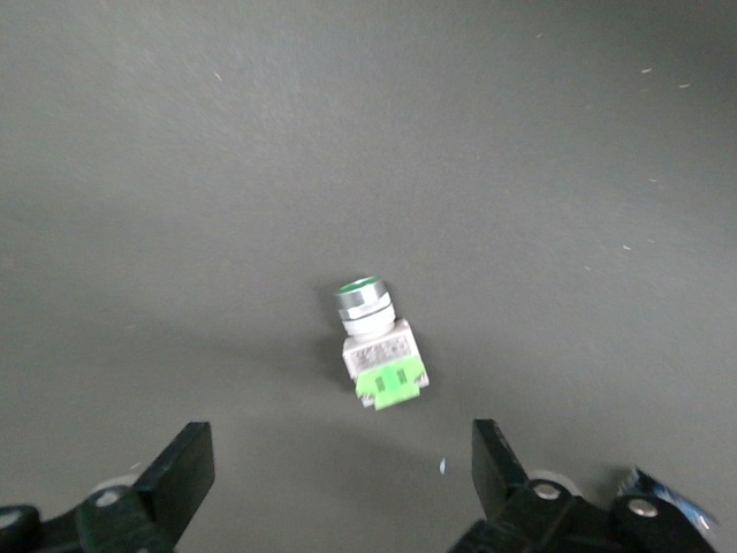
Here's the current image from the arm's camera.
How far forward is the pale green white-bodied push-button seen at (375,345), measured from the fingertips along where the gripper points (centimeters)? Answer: 6.4
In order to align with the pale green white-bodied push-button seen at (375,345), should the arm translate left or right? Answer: right
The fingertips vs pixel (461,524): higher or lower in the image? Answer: higher
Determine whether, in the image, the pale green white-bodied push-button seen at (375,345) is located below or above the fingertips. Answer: above
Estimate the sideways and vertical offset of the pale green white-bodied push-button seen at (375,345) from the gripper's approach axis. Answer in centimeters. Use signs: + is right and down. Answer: 1.2, -2.5
